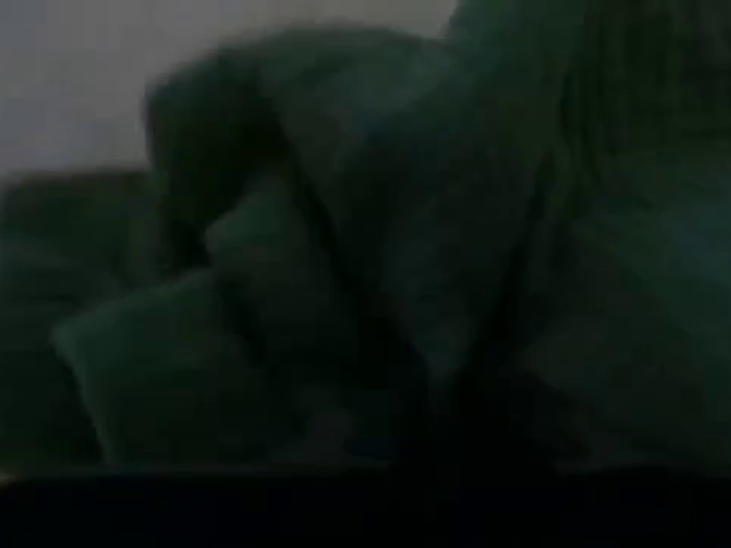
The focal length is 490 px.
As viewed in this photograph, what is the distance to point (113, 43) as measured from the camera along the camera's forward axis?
173 mm

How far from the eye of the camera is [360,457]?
0.06 meters

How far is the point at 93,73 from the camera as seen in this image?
0.17m

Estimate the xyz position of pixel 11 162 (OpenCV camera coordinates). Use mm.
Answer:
(-114, -36, 164)

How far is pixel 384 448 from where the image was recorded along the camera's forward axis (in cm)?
6.3

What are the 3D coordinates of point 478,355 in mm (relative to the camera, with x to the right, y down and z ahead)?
(22, 16, 95)

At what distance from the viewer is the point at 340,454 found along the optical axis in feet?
0.20

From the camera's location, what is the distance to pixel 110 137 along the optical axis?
0.603 feet

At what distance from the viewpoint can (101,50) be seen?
6.76 inches

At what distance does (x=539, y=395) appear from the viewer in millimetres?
79

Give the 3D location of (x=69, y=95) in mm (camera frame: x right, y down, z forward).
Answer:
(-98, -60, 169)

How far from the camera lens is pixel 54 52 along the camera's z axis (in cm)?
16.0
